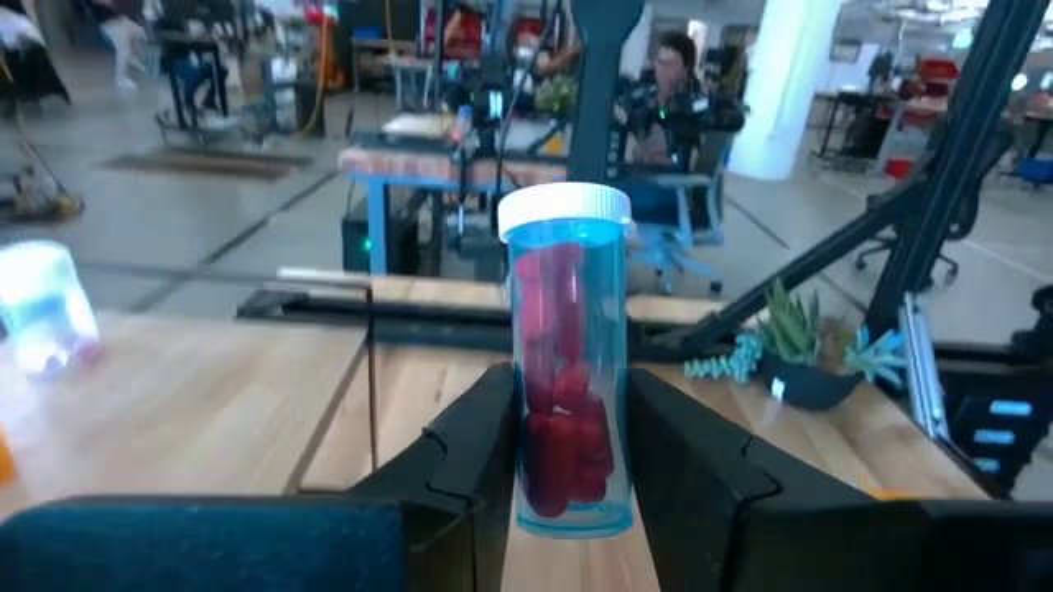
Work out how long the blue bottle located at (x=565, y=221) is. A rough figure will do. Answer in a sentence.
The object referred to as the blue bottle located at (x=565, y=221) is roughly 6 cm long.
How wide is the blue bottle located at (x=565, y=221) from the gripper's point of view? A rough figure will do. Answer in a sentence.
In reality, the blue bottle located at (x=565, y=221) is 2 cm wide.
How far is the blue bottle located at (x=565, y=221) from me, looking through this camera? A rough figure will do. Answer in a sentence.
The distance between the lens and the blue bottle located at (x=565, y=221) is 10 cm.
